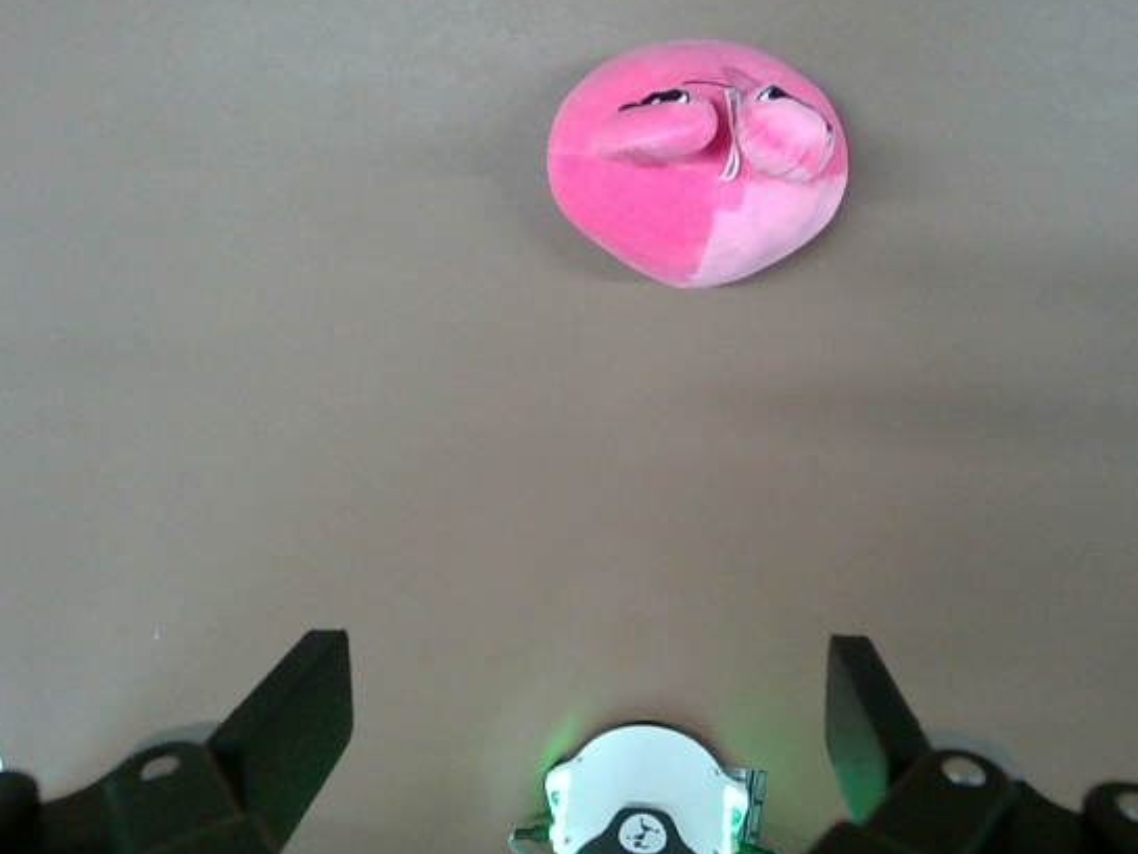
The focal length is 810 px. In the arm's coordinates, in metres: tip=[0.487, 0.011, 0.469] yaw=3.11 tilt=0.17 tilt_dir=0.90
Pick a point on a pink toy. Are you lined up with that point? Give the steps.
Pink toy: pixel (698, 157)
Where the gripper would land: (686, 330)
Error right in the image: about 0.014 m
Error up in the image: about 0.117 m
Image right, in the arm's axes = (cos(yaw), sin(yaw)) = (cos(3.11), sin(3.11)) = (-1.000, 0.032)
Image up, in the arm's axes = (-sin(yaw), cos(yaw)) = (-0.032, -1.000)
Move = error right * image right + error up * image up = 0.014 * (-1.000, 0.032) + 0.117 * (-0.032, -1.000) = (-0.018, -0.117) m
Goal = tip + move = (0.487, 0.011) + (-0.018, -0.117) = (0.469, -0.106) m
Distance to move = sqrt((-0.018)^2 + (-0.117)^2) = 0.118 m
Lined up (within 0.02 m)? 0.118 >= 0.02, so no
